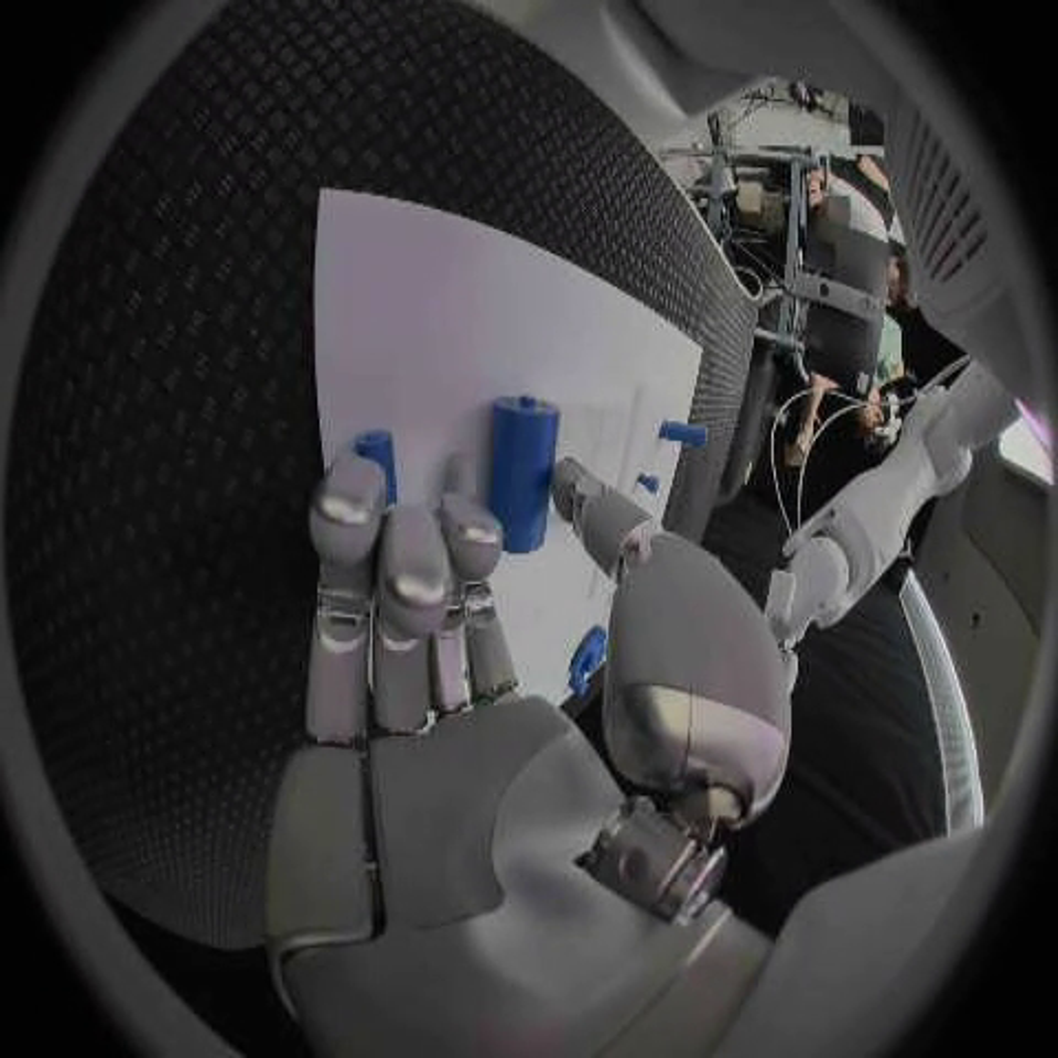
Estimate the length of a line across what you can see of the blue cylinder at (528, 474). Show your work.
Actual size ≈ 2.8 cm
Edges: (492, 473), (550, 476)
Apparent size = √((550 − 492)² + (476 − 473)²) = 58 px
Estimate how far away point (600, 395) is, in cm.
19.5
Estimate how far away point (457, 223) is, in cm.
9.7
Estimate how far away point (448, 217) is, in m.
0.093
